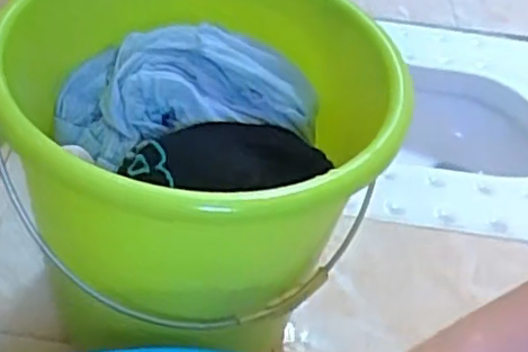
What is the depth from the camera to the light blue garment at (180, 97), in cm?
62.6
